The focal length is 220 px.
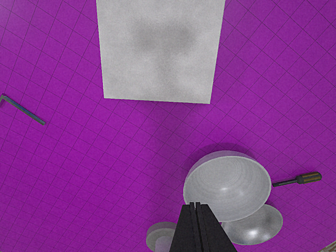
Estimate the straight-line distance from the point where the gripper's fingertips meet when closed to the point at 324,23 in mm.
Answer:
350

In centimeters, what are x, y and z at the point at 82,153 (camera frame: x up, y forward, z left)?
(-5.0, 41.0, 15.8)

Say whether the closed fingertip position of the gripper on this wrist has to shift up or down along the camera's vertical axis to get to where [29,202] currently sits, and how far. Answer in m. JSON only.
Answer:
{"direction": "down", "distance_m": 0.125}

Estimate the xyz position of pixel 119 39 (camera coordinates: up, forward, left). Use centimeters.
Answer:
(11.1, 28.5, 6.3)

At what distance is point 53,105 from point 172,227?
344 millimetres

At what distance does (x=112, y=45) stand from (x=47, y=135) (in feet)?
0.700

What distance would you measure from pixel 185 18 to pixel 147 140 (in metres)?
0.209

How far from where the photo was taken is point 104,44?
0.288 meters

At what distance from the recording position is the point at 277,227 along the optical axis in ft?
1.521

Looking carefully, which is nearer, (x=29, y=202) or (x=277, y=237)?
(x=29, y=202)

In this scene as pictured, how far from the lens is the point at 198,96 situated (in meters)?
0.319

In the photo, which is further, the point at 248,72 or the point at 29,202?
the point at 29,202

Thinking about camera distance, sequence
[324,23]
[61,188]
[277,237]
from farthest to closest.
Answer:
1. [277,237]
2. [61,188]
3. [324,23]

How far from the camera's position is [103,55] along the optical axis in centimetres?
29.4

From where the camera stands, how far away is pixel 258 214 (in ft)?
1.550

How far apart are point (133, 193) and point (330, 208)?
0.418 m

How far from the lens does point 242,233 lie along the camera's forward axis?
49.1 cm

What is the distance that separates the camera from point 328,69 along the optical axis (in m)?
0.336

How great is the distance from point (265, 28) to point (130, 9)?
0.188m

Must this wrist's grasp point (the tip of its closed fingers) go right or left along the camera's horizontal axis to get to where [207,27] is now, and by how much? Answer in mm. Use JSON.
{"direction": "right", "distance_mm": 39}

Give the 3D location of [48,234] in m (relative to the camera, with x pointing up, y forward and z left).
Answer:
(-0.253, 0.514, 0.278)

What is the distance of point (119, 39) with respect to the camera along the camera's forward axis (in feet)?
0.934

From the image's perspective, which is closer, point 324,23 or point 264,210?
point 324,23

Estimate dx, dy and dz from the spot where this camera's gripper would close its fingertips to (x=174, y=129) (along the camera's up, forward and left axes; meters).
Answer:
(0.032, 0.295, 0.000)

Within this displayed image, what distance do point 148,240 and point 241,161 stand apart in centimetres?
27.5

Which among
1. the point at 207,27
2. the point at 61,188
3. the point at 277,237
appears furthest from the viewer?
the point at 277,237

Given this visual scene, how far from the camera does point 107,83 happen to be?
1.022 ft
